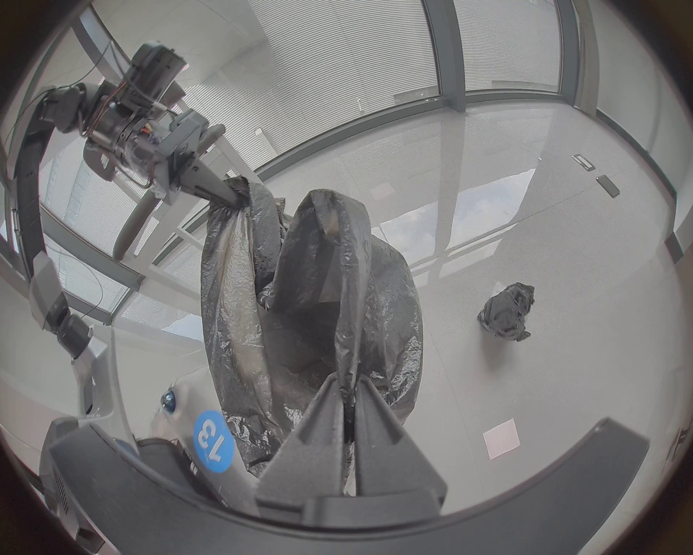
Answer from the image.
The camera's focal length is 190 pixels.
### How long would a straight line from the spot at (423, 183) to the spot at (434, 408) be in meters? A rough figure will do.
About 0.67 metres.

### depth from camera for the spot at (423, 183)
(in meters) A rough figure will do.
About 0.59 metres.

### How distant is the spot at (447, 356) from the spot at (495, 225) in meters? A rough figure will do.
About 0.39 metres.

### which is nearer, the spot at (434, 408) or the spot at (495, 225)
The spot at (434, 408).

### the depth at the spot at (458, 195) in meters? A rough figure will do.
About 0.53 metres.

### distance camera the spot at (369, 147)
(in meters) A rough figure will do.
About 0.80 metres.

